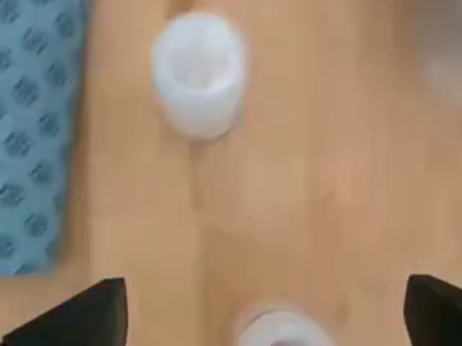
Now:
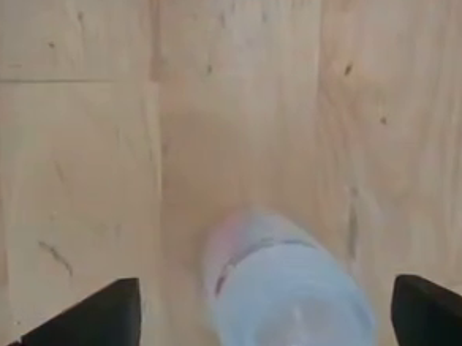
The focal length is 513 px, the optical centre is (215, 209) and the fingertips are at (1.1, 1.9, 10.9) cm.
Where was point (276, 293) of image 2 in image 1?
[276, 342]
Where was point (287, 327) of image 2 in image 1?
out of view
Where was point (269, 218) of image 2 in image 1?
[280, 302]
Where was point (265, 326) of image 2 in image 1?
out of view
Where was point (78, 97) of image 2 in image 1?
[144, 223]
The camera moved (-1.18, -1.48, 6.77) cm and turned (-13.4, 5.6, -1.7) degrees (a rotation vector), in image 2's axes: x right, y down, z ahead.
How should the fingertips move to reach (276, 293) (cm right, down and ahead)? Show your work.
In image 1: (276, 342)
Lens distortion: small
Corrected for the turn = (276, 342) rotated by (13.4, -5.6, 1.7) degrees = (222, 220)
Parallax in y = 220 - 293 = -73 px
Pixels from centre = 220 - 209 = 11 px
Depth = (focal length * move down - pixels from centre * move ahead) / parallax = (513 * (-1.48) - 11 * 6.77) / (-73) = (-759.24 - 74.47) / (-73) = -833.71 / (-73) = 11.4 cm
Right of the camera = (x - centre x) * depth / focal length = (276 - 215) * 11.4 / 513 = 1.4 cm
Down from the camera = (y - centre y) * depth / focal length = (293 - 209) * 11.4 / 513 = 1.9 cm
Offset = (right, down, depth) - fingertips = (1.4, 1.9, 11.4) - (1.1, 1.9, 10.9) = (0.3, 0.0, 0.5) cm
If I closed now, would that point be between the fingertips? yes
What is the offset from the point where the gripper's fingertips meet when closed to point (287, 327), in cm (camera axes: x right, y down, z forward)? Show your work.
In image 1: out of view, so can't triangulate
Estimated depth ~ 10.7 cm
Right of the camera = (x - centre x) * depth / focal length = (287 - 215) * 10.7 / 513 = 1.5 cm
Down from the camera = (y - centre y) * depth / focal length = (327 - 209) * 10.7 / 513 = 2.5 cm
Offset = (right, down, depth) - fingertips = (1.5, 2.5, 10.7) - (1.1, 1.9, 10.9) = (0.4, 0.6, -0.2) cm
If I closed now, would that point be between the fingertips? yes
